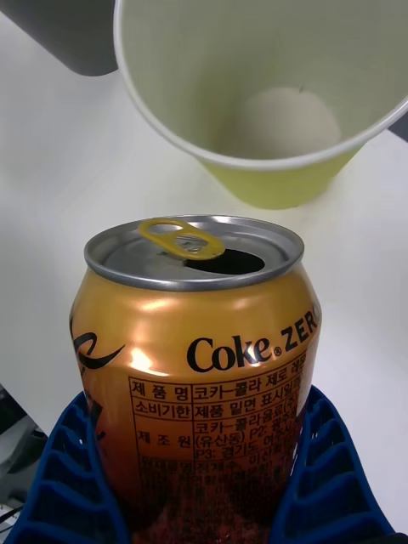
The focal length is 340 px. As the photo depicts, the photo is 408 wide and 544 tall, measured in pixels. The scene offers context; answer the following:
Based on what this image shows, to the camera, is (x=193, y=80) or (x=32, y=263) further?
(x=32, y=263)

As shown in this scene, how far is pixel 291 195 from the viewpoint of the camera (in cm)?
31.4

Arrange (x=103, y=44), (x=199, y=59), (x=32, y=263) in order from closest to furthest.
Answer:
1. (x=199, y=59)
2. (x=103, y=44)
3. (x=32, y=263)

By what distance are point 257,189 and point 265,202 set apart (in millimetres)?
84

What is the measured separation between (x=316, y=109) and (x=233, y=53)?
0.125m

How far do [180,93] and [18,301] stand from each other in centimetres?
38.7

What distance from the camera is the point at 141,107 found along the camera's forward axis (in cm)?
21.7

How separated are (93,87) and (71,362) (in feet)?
1.347

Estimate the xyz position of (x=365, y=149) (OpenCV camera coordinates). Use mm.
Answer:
(200, -152, 400)

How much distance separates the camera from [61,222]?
0.499 m

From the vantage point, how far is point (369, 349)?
39.1 cm

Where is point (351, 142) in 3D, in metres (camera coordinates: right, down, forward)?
(0.082, -0.072, 0.180)

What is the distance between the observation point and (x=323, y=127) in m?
0.403

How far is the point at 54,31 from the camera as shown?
0.388 metres

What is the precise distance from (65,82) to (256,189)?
414mm

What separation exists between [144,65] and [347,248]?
0.296m

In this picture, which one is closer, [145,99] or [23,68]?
[145,99]

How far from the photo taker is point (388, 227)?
1.284 ft

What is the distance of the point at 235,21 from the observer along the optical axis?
31.2 cm

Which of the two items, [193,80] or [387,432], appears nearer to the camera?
[193,80]

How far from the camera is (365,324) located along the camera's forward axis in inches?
15.50

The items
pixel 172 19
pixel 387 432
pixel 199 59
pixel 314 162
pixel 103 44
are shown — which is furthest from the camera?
pixel 103 44

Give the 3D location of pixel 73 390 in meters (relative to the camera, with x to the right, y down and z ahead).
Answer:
(-0.182, 0.166, 0.476)
